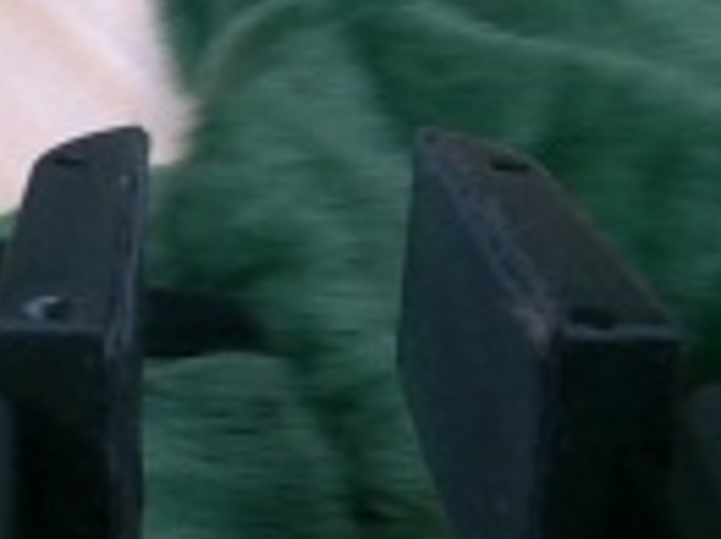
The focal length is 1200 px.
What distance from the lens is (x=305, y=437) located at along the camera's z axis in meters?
0.134

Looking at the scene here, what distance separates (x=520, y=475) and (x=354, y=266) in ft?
0.239

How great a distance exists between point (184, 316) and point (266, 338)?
0.039 ft

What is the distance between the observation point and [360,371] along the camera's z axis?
5.60 inches

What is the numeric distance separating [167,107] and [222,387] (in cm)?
9.9

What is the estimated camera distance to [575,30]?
181 mm

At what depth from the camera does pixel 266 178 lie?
0.157m

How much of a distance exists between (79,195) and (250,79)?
86 millimetres

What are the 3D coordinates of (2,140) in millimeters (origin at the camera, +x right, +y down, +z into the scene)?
(-68, -24, 218)

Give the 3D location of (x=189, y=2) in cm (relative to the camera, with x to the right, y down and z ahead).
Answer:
(-3.1, -4.8, 20.9)

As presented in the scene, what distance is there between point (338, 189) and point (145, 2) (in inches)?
3.95

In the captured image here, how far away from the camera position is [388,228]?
0.510ft

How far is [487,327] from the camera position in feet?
0.280

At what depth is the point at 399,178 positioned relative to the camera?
16.1 cm

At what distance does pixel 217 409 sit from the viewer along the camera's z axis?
0.136 m

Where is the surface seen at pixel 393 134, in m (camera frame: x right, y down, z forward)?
(0.004, -0.019, 0.168)

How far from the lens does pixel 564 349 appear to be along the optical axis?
0.075m
